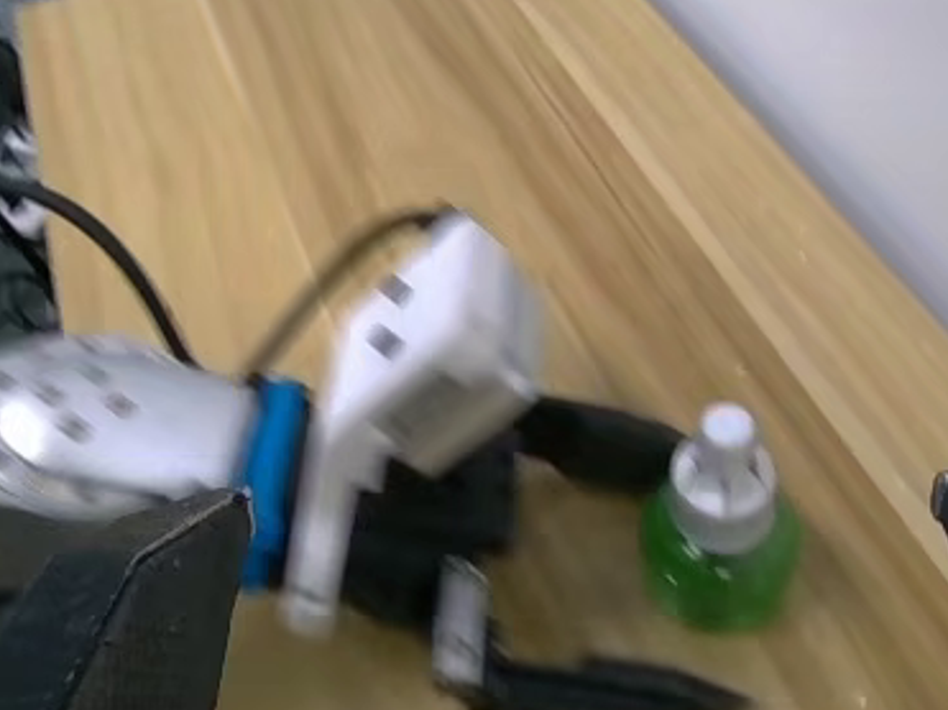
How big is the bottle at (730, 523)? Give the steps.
True span ≈ 4.5 cm
Opposite edges: (663, 489), (796, 556)
Apparent span = sqrt((796 - 663)^2 + (556 - 489)^2) = 149 px
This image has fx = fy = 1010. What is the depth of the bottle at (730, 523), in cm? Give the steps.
Distance = focal length * true span / apparent span = 1010 * 4.5 / 149 = 30.5 cm
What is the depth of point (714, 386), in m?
0.367
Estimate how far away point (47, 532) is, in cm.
26.0
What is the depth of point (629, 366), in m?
0.379
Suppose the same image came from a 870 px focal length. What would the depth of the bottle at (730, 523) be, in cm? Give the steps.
Distance = focal length * true span / apparent span = 870 * 4.5 / 149 = 26.3 cm
